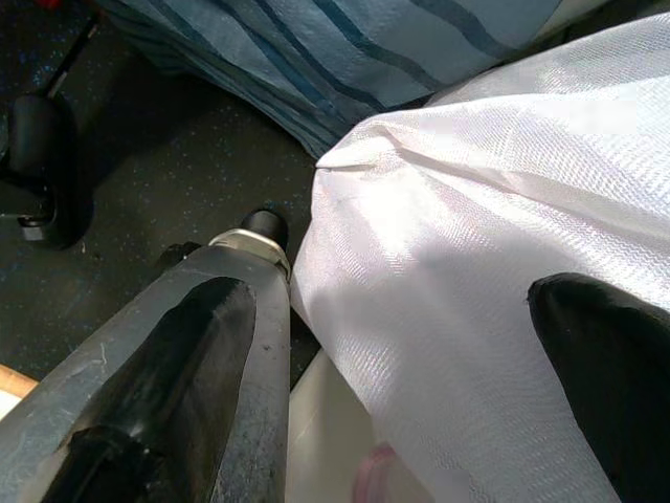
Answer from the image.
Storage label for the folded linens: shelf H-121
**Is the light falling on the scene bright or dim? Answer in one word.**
Bright

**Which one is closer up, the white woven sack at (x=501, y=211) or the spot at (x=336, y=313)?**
the white woven sack at (x=501, y=211)

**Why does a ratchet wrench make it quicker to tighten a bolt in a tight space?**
It turns the bolt in one direction and swings back freely, so it needn't be lifted off and repositioned after each stroke.

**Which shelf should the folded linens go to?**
Shelf H-121

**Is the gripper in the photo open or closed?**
It is open

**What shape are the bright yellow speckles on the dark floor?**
The small speckles on the dark floor are bluish, not bright yellow.

